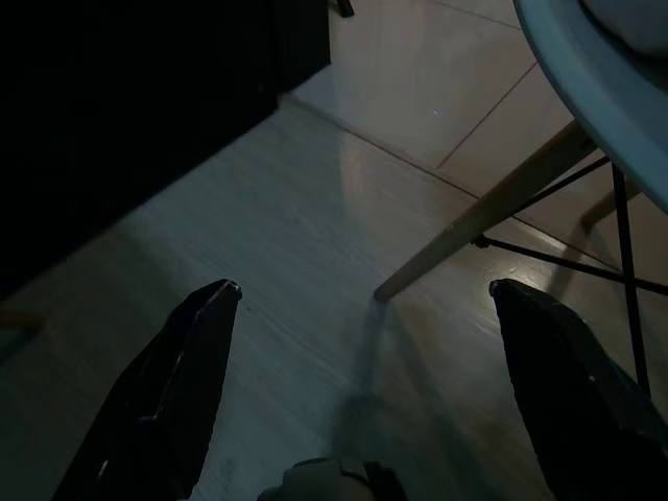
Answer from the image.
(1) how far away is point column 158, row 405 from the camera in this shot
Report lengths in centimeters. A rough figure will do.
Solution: 7
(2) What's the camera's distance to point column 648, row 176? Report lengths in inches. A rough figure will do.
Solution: 6
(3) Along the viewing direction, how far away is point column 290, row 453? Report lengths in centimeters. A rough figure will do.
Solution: 50
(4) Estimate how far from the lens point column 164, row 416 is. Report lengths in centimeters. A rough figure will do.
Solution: 7
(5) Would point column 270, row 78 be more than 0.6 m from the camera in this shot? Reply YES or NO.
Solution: YES.
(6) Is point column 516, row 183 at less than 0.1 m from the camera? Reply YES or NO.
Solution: NO.
